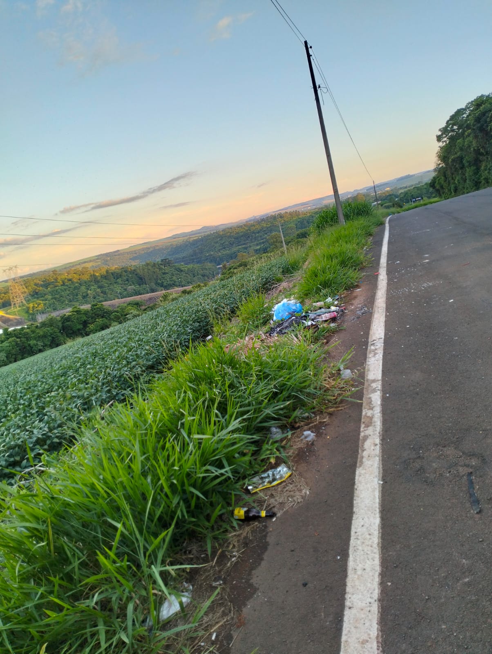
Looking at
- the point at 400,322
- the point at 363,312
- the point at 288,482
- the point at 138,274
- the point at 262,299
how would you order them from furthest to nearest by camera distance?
1. the point at 138,274
2. the point at 262,299
3. the point at 363,312
4. the point at 400,322
5. the point at 288,482

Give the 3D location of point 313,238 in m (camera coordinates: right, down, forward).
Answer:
(3.12, -4.10, 17.56)

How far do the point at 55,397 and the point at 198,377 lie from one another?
388 cm

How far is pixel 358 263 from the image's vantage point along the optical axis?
9.41 metres

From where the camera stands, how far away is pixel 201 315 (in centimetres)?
1023

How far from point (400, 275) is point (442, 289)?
5.75 feet

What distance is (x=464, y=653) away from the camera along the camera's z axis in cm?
137

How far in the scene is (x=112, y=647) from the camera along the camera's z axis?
5.42 ft

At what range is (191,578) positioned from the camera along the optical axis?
2066 mm

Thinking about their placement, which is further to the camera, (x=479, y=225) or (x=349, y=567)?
(x=479, y=225)

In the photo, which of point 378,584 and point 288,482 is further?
point 288,482

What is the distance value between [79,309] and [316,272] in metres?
58.0

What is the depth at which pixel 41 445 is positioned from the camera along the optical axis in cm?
504

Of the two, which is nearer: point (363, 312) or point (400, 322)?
point (400, 322)

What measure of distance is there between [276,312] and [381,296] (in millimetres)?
1757

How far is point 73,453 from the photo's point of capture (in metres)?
2.93

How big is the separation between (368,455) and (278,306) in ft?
13.8

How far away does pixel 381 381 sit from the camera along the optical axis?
11.6ft

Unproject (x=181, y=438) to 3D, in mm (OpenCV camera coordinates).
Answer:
(-436, 755, 2580)

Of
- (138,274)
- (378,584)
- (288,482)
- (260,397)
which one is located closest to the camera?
(378,584)

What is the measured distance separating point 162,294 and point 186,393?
5541 cm

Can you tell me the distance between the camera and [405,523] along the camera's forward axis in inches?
78.6

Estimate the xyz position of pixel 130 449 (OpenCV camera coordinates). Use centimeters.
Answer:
(-76, 80, 249)
